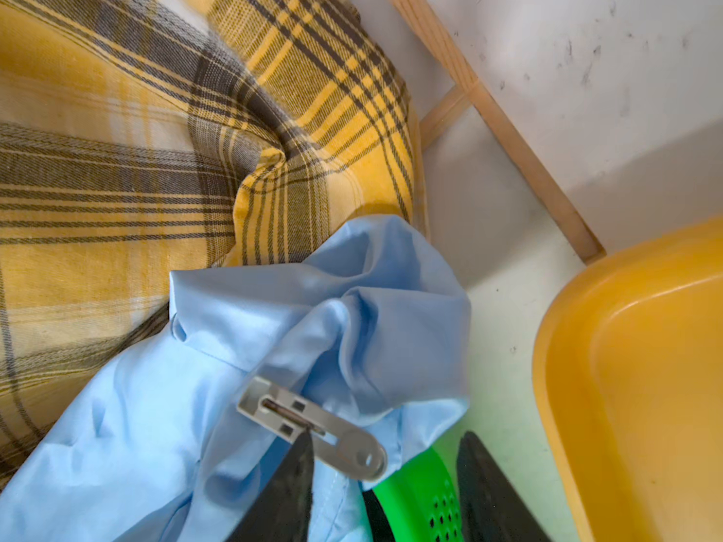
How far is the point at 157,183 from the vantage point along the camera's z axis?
0.227 metres

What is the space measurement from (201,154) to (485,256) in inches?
8.44

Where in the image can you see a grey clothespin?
(340, 440)

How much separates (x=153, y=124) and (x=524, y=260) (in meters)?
0.258

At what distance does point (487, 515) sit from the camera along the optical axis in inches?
2.52

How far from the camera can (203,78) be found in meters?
0.203

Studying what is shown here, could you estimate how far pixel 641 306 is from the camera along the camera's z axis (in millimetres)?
157

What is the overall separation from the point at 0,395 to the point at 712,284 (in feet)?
1.297

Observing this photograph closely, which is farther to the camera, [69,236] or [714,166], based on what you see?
[69,236]

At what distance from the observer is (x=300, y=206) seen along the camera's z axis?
0.744 feet

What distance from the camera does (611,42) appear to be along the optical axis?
0.580 ft

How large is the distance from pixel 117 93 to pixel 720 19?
1.112 ft

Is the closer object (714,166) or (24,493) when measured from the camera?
(714,166)

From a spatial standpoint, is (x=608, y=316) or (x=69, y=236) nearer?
(x=608, y=316)

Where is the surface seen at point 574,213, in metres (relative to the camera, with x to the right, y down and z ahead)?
(0.114, -0.029, 0.167)

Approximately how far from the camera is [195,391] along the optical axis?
0.164 m

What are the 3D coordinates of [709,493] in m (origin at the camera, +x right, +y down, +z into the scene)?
(0.156, 0.093, 0.138)

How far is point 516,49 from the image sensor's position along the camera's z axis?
21.2 cm
